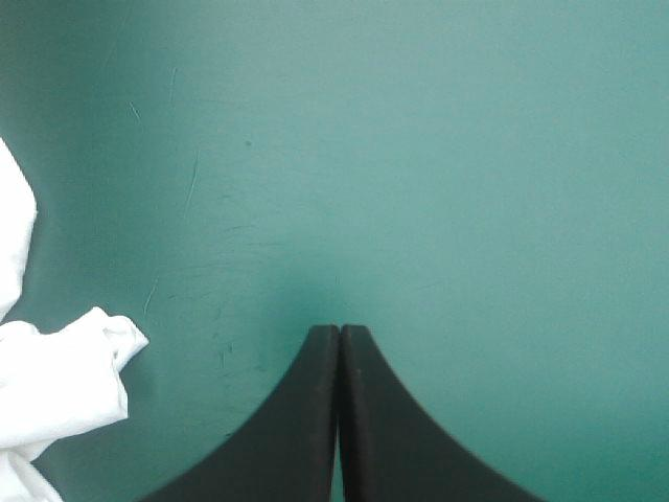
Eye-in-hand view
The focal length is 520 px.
sensor-to-pixel (191, 180) distance (mm) ... 328
camera depth of pixel (287, 210) (mm) ... 330
pixel (179, 59) depth value (mm) ... 337
pixel (607, 269) distance to camera (mm) ... 338
